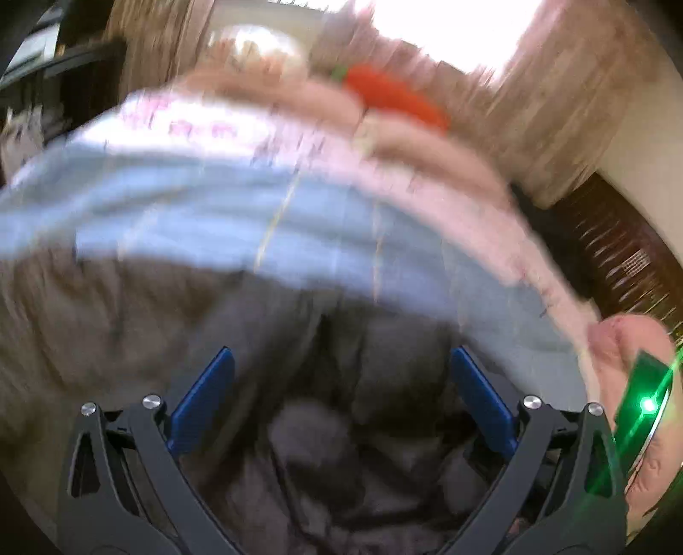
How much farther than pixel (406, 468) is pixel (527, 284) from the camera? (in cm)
About 38.9 centimeters
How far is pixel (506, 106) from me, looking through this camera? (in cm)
About 85.1 centimeters
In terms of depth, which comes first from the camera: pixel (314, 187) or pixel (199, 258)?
Pixel (199, 258)
